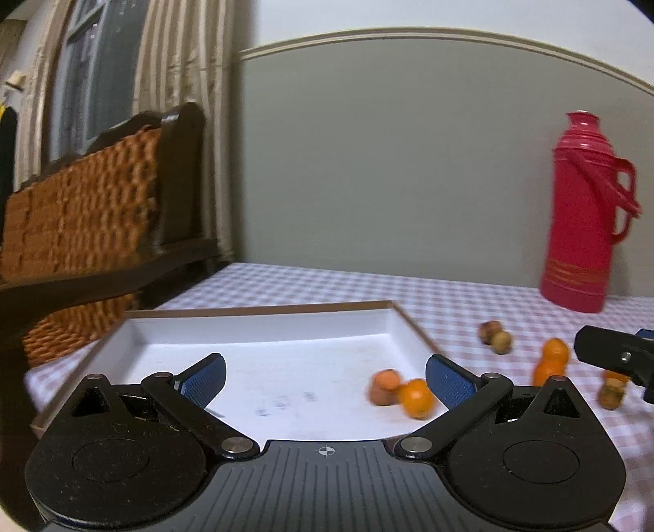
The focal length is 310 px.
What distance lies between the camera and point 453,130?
1.722 ft

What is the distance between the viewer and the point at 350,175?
2.020 ft

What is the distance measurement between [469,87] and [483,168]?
0.179 metres

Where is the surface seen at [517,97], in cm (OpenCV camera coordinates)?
(39.5, -38.2, 45.6)

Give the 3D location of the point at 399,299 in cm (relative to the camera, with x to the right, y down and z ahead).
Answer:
(11.6, 2.8, 48.5)

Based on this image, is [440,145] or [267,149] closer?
[440,145]

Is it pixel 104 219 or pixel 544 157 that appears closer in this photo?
pixel 544 157

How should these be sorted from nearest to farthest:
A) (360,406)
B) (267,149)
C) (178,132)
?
(360,406), (178,132), (267,149)

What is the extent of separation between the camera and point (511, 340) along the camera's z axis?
30.6 centimetres

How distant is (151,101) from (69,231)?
445 millimetres

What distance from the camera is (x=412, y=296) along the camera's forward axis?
49.6cm

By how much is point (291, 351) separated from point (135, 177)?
0.547 m

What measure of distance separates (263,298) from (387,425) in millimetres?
320

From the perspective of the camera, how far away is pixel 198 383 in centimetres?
10.2

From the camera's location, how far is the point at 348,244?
0.658 metres

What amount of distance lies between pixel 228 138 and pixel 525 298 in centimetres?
74.4

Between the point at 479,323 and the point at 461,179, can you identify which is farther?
the point at 461,179

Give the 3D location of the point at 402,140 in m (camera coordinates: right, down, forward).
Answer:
(0.152, -0.288, 0.563)

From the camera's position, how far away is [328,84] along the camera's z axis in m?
0.570

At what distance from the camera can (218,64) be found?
1.848 feet

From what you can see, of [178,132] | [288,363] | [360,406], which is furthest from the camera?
[178,132]

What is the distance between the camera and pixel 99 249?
585 millimetres

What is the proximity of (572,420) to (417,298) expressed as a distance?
0.437 metres
